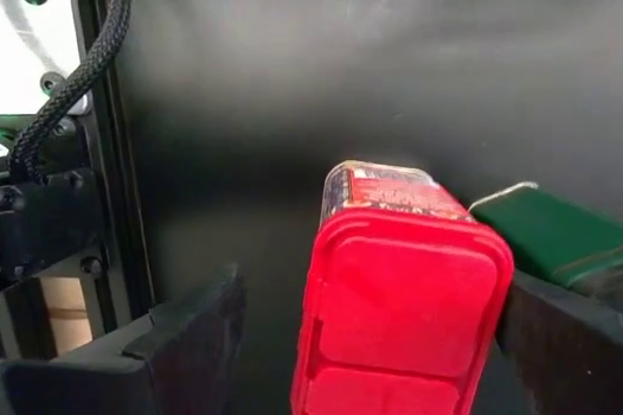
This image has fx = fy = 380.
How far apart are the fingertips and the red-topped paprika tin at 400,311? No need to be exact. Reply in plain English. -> About 2cm.
